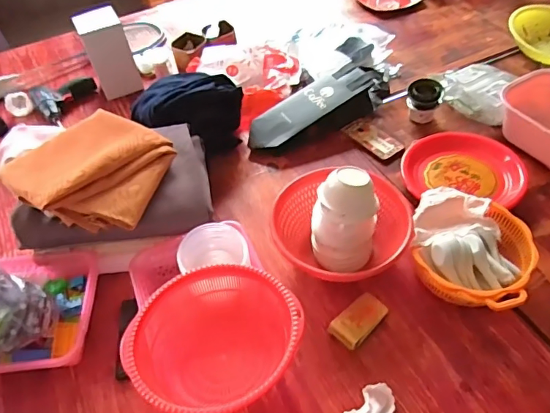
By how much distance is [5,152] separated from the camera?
1.18 m

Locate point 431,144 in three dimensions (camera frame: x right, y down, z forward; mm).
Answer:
(349, -137, 1031)

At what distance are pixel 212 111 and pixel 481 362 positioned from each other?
2.424 ft

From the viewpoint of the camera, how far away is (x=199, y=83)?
3.561 feet

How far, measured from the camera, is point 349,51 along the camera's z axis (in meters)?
1.30

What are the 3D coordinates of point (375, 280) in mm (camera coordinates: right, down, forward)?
(188, 138, 871)

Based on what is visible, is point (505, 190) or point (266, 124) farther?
point (266, 124)

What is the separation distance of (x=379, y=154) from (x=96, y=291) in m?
0.67

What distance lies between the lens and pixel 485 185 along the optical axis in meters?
0.97

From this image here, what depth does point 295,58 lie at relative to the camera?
127.7cm

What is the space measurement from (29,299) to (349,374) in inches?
20.64

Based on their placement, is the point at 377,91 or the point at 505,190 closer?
the point at 505,190

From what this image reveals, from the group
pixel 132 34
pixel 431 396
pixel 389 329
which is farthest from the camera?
pixel 132 34

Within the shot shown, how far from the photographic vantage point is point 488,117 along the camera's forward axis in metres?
1.12

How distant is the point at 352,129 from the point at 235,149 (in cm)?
29.5

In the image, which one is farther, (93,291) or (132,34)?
(132,34)

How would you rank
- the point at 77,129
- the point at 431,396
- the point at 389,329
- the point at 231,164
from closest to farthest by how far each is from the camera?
1. the point at 431,396
2. the point at 389,329
3. the point at 77,129
4. the point at 231,164

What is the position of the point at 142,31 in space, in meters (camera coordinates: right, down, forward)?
(-0.434, -0.576, 1.588)

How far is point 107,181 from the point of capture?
0.85m

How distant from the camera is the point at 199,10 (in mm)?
1654

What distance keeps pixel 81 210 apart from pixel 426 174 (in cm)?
69.8

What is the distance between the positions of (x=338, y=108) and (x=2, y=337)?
0.83 metres

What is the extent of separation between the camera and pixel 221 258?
87.9 centimetres
